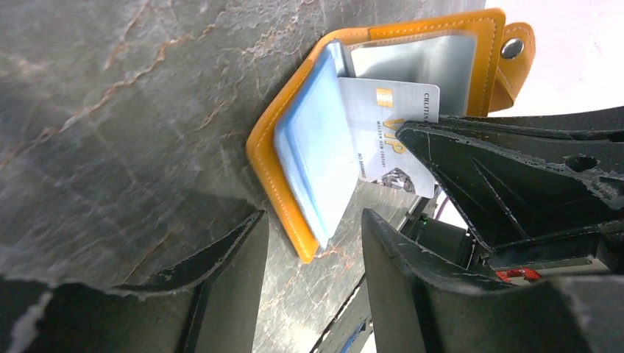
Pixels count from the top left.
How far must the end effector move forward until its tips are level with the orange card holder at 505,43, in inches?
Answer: ~2.3 inches
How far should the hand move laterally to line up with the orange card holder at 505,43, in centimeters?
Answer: 8.9 centimeters to the right
